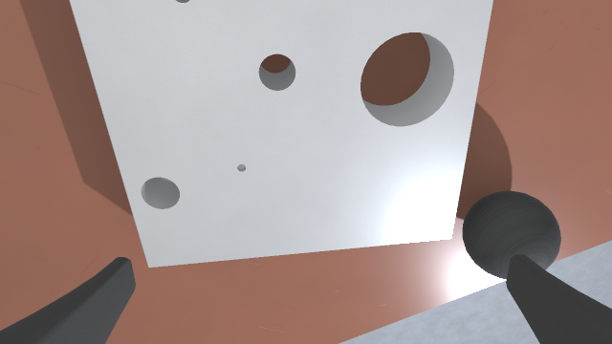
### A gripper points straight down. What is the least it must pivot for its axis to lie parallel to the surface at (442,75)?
Approx. 0°

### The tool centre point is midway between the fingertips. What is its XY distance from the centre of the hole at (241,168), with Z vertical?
Approx. 1.5 in

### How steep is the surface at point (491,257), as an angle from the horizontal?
Approx. 50°

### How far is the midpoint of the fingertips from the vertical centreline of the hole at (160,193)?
Approx. 3.2 in

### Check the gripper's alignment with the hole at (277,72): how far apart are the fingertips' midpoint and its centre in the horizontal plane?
Approx. 0.9 in

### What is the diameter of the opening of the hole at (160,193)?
Approx. 0.8 in

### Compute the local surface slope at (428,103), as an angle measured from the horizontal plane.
Approx. 90°

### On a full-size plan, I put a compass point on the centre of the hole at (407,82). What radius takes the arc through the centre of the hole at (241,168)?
Approx. 3.8 in

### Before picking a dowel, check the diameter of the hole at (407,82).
Approx. 1.9 in

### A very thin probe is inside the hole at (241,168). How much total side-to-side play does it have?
Approx. 0.2 in

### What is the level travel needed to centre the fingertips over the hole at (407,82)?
Approx. 2.4 in

